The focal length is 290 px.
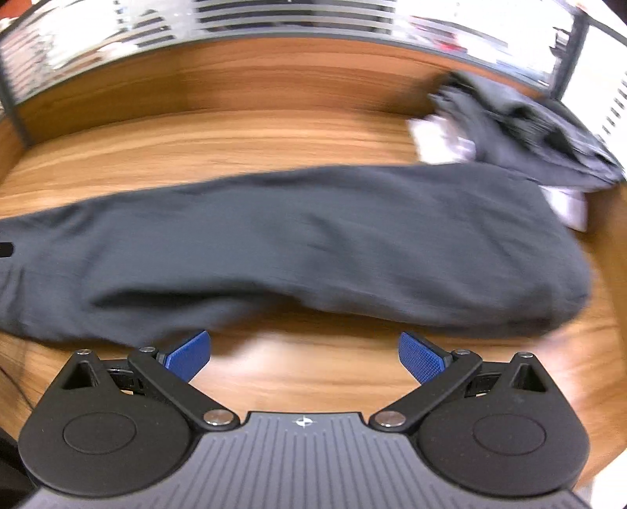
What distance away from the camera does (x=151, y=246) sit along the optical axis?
0.802 feet

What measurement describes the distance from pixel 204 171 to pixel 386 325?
0.875ft

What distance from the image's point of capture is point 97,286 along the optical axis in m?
0.221

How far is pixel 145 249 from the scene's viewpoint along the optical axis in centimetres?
24.3

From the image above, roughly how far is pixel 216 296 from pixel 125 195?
0.654 feet

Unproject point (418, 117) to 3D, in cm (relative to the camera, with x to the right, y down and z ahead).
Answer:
(16.8, -25.1, 41.3)

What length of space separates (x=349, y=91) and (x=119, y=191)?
0.361 m

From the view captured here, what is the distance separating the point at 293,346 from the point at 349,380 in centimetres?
5.0

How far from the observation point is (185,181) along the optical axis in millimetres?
308

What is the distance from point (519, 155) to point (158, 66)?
20.29 inches

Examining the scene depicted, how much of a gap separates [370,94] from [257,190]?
263mm

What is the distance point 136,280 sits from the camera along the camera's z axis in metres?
0.220

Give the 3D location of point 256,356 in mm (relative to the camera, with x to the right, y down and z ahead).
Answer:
(-45, 66, 211)

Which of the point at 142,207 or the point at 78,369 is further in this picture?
the point at 142,207

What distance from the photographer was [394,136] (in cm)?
37.0

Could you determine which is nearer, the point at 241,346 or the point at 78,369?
the point at 78,369

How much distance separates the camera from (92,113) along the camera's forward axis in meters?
0.354

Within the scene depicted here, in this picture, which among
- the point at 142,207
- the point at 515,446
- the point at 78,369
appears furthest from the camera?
the point at 142,207

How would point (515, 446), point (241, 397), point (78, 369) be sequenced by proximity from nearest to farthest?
1. point (515, 446)
2. point (78, 369)
3. point (241, 397)

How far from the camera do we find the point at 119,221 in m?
0.266

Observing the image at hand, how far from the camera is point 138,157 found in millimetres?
338

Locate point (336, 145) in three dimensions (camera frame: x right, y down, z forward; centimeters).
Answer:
(2.5, -15.8, 34.9)
